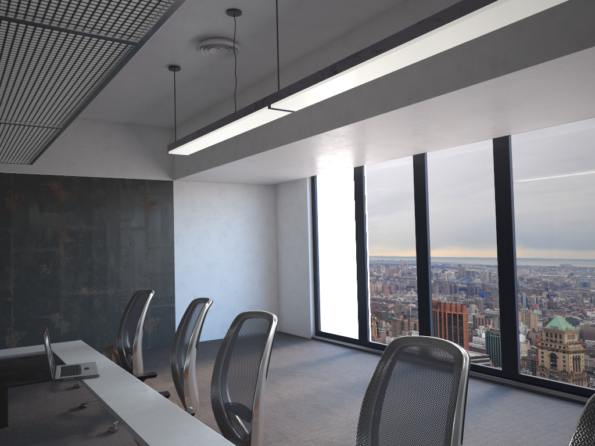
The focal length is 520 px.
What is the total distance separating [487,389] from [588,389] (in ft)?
2.96

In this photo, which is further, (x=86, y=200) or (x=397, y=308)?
(x=86, y=200)

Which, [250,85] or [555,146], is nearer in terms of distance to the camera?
[555,146]

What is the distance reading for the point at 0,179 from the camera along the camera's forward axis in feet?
22.0

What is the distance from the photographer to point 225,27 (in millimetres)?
4326

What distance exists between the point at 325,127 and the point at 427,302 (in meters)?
2.73

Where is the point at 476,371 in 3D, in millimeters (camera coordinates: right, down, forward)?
(1976, 1637, 5681)

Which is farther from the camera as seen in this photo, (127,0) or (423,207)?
(423,207)

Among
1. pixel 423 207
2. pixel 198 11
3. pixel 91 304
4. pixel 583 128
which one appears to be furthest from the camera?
pixel 91 304

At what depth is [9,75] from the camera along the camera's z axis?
2337 mm

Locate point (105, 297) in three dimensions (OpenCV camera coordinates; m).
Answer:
(-2.75, 1.07, 7.38)

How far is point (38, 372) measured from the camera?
3.25m

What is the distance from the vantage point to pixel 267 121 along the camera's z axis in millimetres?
3898

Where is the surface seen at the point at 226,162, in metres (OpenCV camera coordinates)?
(-0.89, -0.75, 6.47)

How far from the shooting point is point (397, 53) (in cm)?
256

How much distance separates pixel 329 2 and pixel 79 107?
2098 millimetres

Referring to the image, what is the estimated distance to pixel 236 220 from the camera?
28.2 ft

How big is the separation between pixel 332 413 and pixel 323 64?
318 centimetres

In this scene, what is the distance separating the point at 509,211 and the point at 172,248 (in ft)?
16.1

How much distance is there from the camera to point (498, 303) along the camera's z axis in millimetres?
5475

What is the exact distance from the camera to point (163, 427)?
2204mm

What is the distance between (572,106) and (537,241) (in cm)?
155

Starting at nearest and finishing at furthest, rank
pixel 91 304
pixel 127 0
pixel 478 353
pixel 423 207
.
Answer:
pixel 127 0, pixel 478 353, pixel 423 207, pixel 91 304
